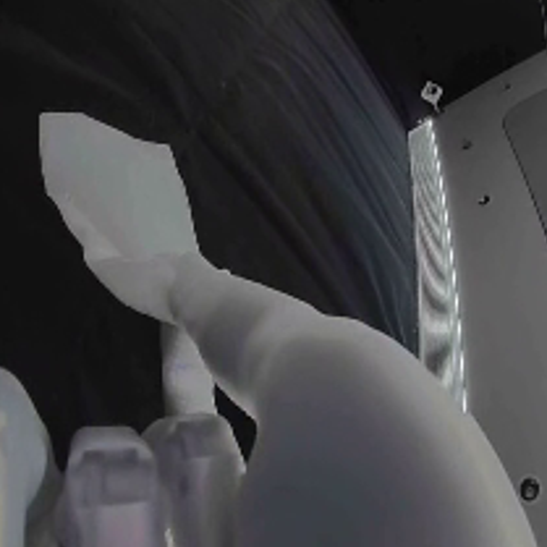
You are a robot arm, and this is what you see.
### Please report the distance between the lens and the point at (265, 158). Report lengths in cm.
about 116.6 cm

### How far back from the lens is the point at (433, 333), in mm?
about 1733 mm

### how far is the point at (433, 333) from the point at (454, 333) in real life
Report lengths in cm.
about 12.2 cm

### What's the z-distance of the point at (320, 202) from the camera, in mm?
about 1363 mm

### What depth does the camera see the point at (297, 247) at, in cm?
about 116.0 cm

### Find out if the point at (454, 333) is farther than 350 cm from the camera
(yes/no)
no

